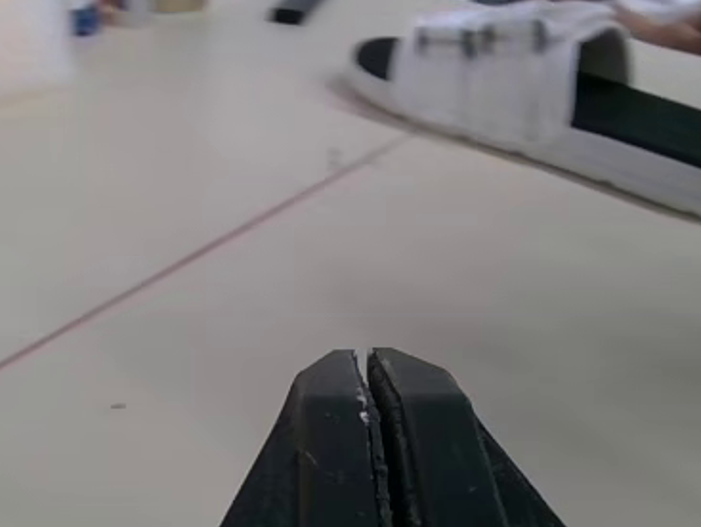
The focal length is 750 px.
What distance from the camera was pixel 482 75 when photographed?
0.39 m

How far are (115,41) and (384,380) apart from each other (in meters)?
0.47

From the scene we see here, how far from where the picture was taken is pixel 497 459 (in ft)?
0.23

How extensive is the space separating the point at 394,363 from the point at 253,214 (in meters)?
0.24

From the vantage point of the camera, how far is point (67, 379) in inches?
8.85

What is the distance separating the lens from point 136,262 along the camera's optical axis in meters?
0.28

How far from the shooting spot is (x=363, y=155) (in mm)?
384

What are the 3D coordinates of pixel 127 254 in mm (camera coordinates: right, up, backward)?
(-87, 3, -287)

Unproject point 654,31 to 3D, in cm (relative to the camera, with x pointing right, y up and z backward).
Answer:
(33.7, 25.8, -87.7)

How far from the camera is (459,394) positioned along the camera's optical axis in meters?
0.08

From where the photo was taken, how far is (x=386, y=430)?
0.07 m

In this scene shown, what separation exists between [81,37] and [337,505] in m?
0.49

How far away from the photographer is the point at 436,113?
16.13 inches

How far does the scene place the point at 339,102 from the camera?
44.1cm

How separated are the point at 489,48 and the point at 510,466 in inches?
13.66

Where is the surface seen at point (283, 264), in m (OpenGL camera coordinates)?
(-0.026, -0.001, -0.293)

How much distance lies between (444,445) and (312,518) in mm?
15
